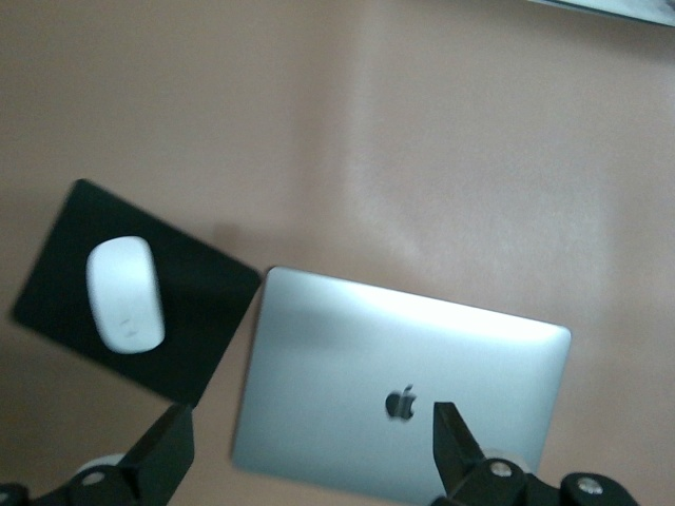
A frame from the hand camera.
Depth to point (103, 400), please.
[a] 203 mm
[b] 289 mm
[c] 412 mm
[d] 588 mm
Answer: [c] 412 mm
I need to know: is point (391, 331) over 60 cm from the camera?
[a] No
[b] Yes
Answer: [a] No
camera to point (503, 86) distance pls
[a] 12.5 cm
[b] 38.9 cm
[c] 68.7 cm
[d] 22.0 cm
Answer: [b] 38.9 cm
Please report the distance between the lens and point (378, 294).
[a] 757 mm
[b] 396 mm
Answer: [b] 396 mm
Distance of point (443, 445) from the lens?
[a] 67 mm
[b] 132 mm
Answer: [b] 132 mm
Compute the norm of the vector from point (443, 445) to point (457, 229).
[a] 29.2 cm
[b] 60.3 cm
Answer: [a] 29.2 cm
